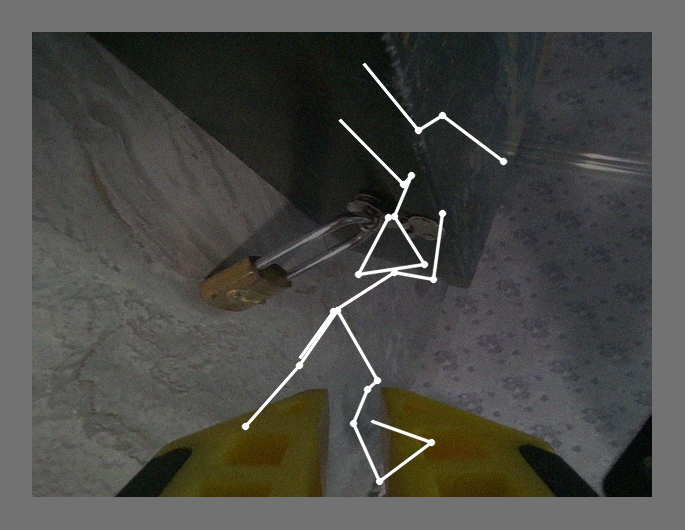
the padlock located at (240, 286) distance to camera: 148 millimeters.
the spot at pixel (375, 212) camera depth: 138 millimeters.
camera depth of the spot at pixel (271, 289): 159 millimeters.
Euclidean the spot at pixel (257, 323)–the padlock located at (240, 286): 55 millimeters.
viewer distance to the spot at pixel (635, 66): 577 millimeters.
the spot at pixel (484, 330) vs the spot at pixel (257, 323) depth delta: 528 millimeters.
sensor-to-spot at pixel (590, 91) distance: 644 millimeters.
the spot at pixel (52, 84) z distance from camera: 93 millimeters.
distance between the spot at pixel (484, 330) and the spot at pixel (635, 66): 489 millimeters.
